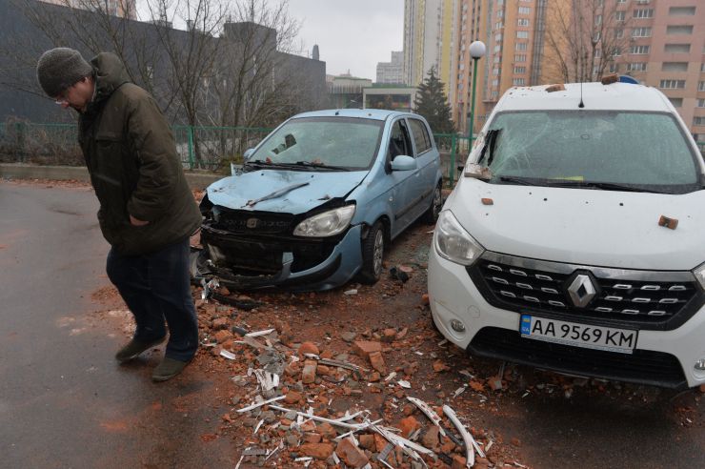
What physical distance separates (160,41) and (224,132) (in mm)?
3412

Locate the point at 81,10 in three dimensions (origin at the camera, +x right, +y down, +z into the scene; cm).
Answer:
(-663, -546, 1206)

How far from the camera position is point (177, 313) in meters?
3.05

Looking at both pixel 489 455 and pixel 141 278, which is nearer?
pixel 489 455

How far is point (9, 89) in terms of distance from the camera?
1831 centimetres

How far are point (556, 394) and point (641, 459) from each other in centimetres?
61

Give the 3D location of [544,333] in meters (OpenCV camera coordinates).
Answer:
(1.05, 0.54, 2.69)

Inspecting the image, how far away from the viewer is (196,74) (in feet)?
42.1

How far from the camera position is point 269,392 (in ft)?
9.58

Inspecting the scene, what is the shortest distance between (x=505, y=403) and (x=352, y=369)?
0.97 metres

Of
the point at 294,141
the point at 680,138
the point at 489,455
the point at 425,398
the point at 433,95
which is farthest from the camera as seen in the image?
the point at 433,95

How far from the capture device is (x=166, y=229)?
2.80 metres

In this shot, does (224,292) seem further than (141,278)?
Yes

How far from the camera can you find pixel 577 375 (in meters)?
2.69

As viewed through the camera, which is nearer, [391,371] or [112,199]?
[112,199]

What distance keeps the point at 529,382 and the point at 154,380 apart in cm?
239

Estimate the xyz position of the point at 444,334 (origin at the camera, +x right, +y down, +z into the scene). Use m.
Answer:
(0.58, 0.63, 3.12)

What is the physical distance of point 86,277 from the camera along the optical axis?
4984 mm

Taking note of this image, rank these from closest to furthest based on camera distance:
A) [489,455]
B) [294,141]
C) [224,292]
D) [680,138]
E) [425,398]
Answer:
1. [489,455]
2. [425,398]
3. [680,138]
4. [224,292]
5. [294,141]

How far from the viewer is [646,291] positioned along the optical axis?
255 centimetres

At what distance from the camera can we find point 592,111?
3.97 m

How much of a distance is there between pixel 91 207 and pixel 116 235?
6501 mm

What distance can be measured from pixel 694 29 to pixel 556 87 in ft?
240
